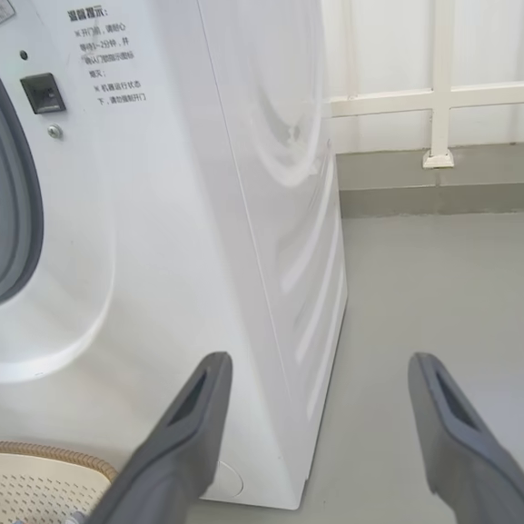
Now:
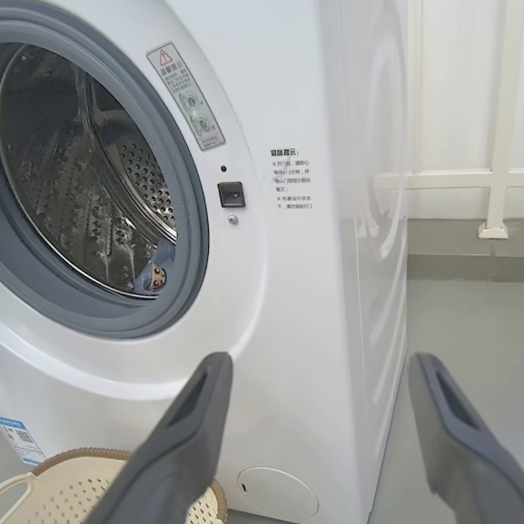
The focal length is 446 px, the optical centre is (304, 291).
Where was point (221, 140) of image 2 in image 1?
[9, 11]
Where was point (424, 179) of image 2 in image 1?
[361, 106]
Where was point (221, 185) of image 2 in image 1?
[26, 81]
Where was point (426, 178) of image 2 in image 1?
[363, 105]
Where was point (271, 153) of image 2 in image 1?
[70, 16]
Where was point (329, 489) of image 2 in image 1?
[247, 463]
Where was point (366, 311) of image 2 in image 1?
[266, 249]
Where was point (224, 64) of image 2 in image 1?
out of view
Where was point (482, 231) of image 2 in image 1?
[426, 160]
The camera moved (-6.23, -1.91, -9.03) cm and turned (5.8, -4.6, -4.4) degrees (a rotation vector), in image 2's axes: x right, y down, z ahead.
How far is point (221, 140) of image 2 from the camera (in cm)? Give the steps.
Match in image 1: (9, 11)
Lens distortion: too large to triangulate
Estimated depth ≈ 34.7 cm
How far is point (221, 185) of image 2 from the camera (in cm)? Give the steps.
Match in image 1: (26, 81)
Lens distortion: too large to triangulate
Estimated depth ≈ 36.5 cm
